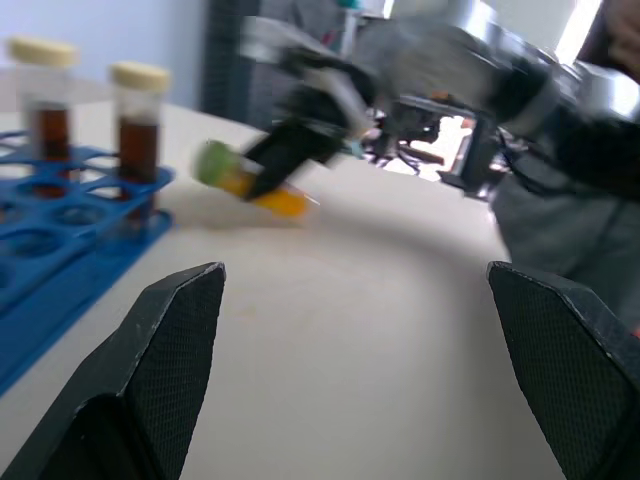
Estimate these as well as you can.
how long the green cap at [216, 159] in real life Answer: 0.038 m
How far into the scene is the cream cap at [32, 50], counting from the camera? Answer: 0.232 m
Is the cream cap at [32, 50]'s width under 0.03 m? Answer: yes
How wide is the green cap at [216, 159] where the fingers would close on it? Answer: 0.026 m
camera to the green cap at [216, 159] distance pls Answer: 0.320 m
